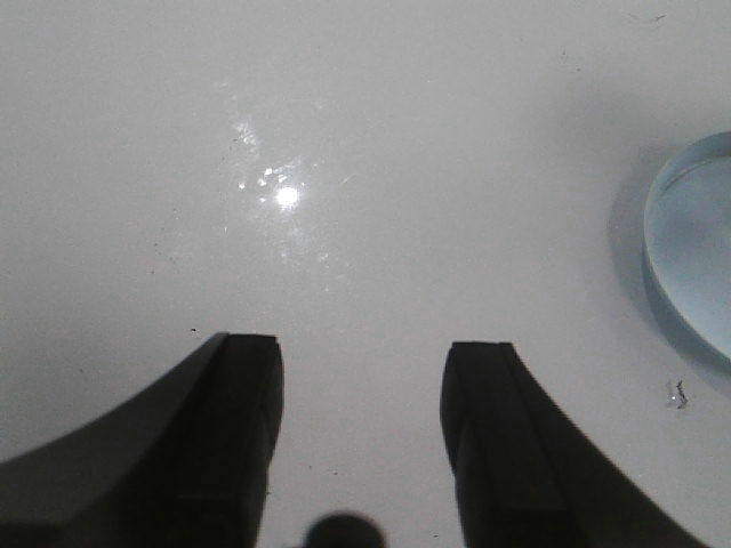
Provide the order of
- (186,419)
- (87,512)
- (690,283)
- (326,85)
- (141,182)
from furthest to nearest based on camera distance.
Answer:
(326,85), (141,182), (690,283), (186,419), (87,512)

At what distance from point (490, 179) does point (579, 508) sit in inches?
14.32

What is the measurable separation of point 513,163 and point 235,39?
0.831 feet

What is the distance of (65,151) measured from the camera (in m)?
0.43

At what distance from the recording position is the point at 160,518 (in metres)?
0.08

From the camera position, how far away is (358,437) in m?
0.35

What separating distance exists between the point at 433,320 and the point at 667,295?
0.496 feet

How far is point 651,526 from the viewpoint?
67 mm

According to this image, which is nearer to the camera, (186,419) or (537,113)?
(186,419)

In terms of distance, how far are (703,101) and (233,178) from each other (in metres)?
0.37

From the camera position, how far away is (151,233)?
404 mm

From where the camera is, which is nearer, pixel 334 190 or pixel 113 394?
pixel 113 394

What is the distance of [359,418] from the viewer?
35.2cm

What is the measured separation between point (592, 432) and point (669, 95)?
0.27 meters

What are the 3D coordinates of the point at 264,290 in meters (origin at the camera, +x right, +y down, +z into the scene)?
(-0.070, 0.029, 0.385)

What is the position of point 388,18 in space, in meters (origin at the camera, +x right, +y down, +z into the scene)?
(0.019, -0.197, 0.482)

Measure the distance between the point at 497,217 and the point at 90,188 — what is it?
300 millimetres

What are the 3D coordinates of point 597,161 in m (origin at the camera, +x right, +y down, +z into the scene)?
(0.173, -0.065, 0.422)

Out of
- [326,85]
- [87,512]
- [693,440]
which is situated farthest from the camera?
[326,85]

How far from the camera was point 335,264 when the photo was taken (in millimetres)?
392

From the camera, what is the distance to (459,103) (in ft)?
1.46

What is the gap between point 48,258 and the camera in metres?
0.40

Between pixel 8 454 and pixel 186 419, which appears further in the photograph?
pixel 8 454
